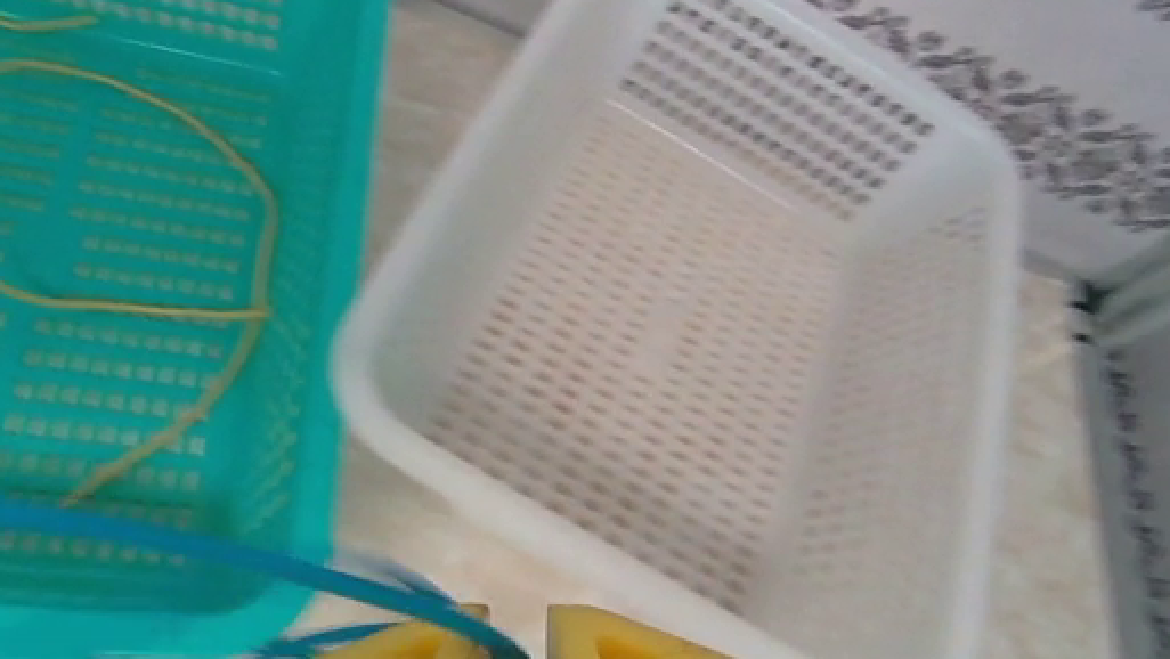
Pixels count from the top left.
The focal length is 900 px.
[request] Could you tell me the width of the white basket? Tell me briefly.
[reply] Somewhere near 26.2 cm.
